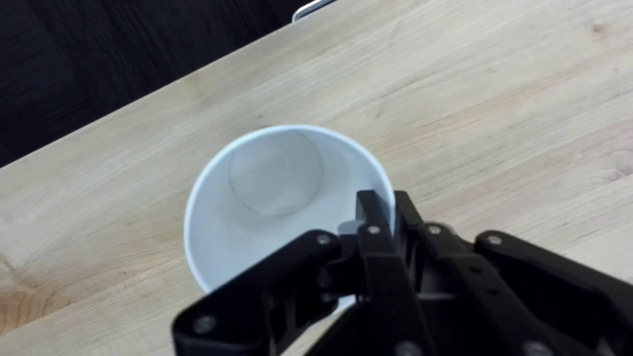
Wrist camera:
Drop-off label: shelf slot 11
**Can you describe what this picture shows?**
A black gripper is at the rim of an empty white cup over a light wooden surface, with a dark area in the upper left corner.

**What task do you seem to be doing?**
I seem to be grasping a cup by its rim, either to pick it up or to put it down.

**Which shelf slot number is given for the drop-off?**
Slot 11

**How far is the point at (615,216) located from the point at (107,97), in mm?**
Just about 1220 mm.

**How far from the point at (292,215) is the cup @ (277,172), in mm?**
Close to 32 mm.

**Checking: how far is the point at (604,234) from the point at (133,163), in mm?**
Roughly 349 mm in a straight line.

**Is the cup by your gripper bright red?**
No, the cup is white.

